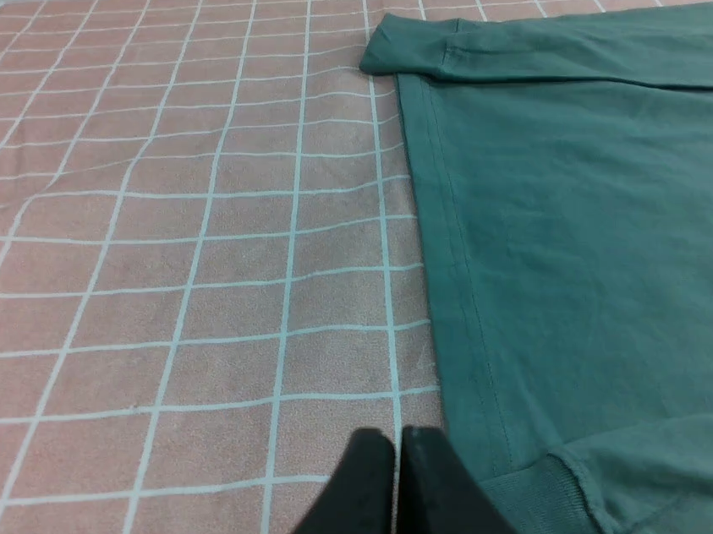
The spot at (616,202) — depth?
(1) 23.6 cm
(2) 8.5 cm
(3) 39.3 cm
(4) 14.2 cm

(3) 39.3 cm

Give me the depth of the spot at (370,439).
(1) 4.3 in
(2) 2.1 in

(1) 4.3 in

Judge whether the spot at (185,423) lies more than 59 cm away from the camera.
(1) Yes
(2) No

(2) No

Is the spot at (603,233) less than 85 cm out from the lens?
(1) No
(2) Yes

(2) Yes

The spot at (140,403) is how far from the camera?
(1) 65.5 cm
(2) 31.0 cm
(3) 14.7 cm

(2) 31.0 cm

